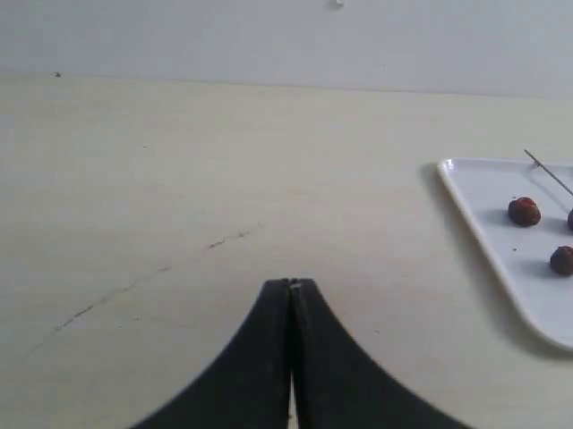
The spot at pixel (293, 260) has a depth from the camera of 37 centimeters.
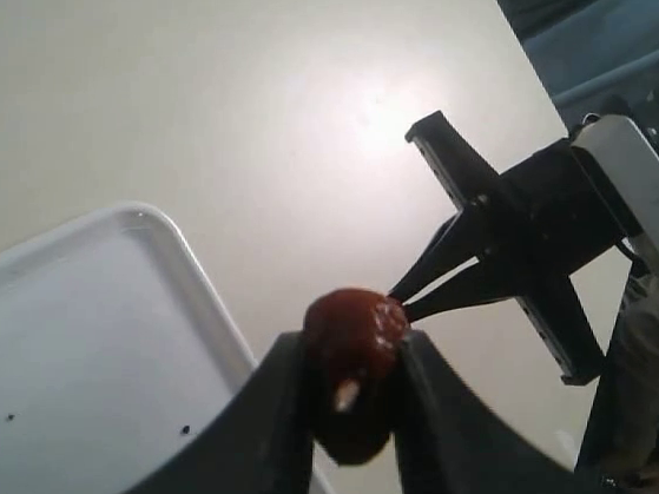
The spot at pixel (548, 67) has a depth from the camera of 217 centimeters.
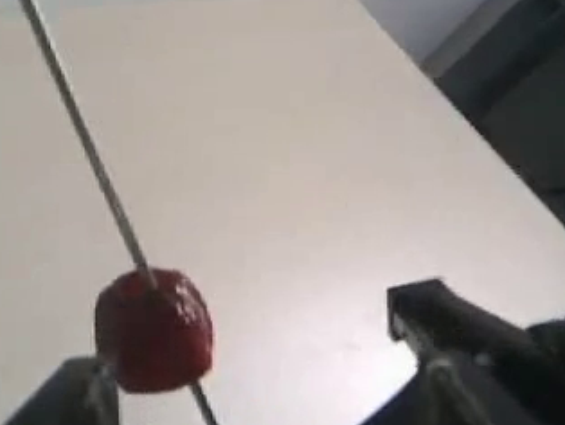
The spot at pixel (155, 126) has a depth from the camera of 56 centimeters.
